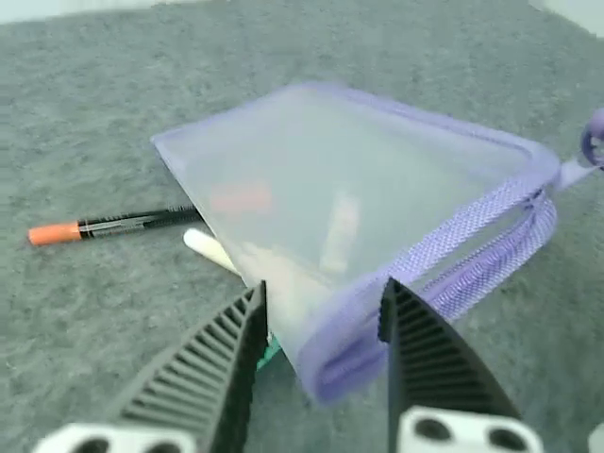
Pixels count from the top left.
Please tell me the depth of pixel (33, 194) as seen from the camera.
26.3 centimeters
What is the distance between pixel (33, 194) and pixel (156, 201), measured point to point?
7.2 centimeters
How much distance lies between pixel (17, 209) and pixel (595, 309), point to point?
36.1 centimeters
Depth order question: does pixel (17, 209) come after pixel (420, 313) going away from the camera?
yes
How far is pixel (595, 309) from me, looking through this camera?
27.0 centimeters
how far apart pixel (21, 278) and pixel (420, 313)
21.3 centimeters
